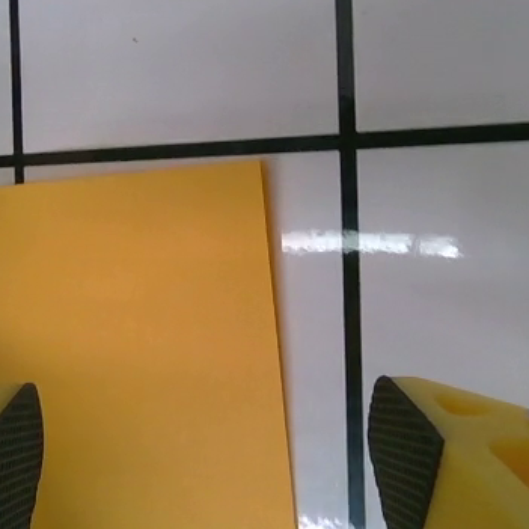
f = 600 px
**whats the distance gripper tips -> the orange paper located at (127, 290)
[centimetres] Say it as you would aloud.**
Seven centimetres.

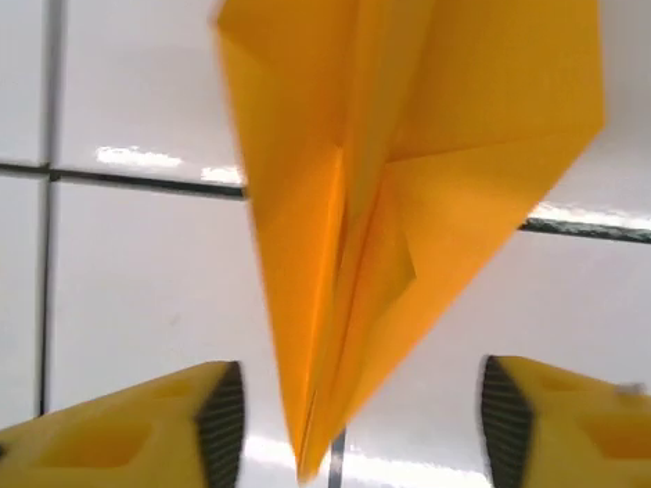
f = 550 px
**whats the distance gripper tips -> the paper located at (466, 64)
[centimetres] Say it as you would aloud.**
Eight centimetres.

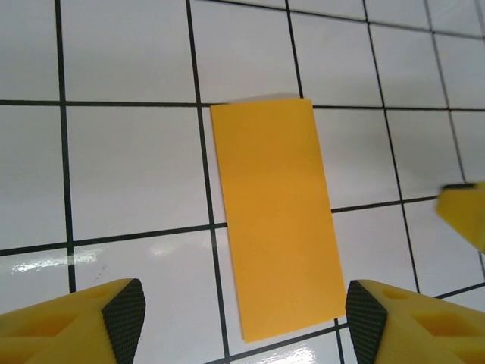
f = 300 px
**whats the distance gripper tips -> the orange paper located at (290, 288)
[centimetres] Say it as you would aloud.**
Seventeen centimetres.

